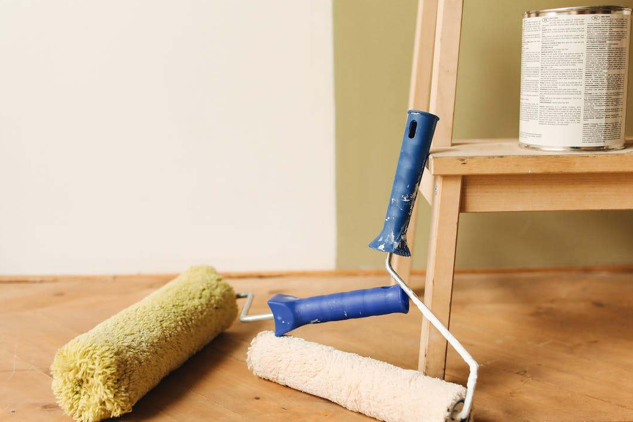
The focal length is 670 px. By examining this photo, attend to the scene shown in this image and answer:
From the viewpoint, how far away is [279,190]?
1.26m

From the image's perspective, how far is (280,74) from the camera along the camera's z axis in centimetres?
122

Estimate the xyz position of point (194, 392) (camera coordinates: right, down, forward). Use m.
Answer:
(-0.15, 0.22, 0.81)

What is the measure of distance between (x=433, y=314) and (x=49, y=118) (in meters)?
0.83

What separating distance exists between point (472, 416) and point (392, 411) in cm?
9

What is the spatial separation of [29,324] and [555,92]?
83 cm

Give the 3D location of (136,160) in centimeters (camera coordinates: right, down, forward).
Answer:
(-33, -9, 125)

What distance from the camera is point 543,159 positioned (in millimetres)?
758

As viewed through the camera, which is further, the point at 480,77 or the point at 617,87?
the point at 480,77

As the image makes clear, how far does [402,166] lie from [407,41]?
0.53 m

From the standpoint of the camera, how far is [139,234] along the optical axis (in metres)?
1.28

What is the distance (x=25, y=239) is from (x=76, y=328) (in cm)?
34

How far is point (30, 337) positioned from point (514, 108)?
90 cm

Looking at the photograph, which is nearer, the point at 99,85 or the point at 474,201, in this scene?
the point at 474,201

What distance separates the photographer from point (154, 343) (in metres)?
0.79

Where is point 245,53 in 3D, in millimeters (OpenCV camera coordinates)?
(-126, -281, 1211)

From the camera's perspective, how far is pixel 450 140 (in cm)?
87

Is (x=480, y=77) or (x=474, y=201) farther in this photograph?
(x=480, y=77)

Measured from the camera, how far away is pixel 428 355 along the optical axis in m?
0.80

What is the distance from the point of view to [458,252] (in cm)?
128

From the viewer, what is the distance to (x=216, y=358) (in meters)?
0.91
